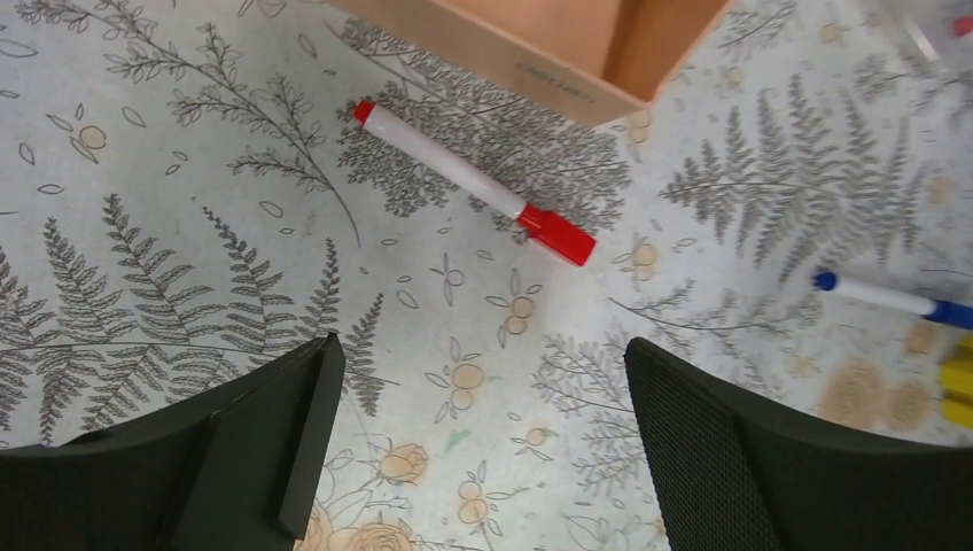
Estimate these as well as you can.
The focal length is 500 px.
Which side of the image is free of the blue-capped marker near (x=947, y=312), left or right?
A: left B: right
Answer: A
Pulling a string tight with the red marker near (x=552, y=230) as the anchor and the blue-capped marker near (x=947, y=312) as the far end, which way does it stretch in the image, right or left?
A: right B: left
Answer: A
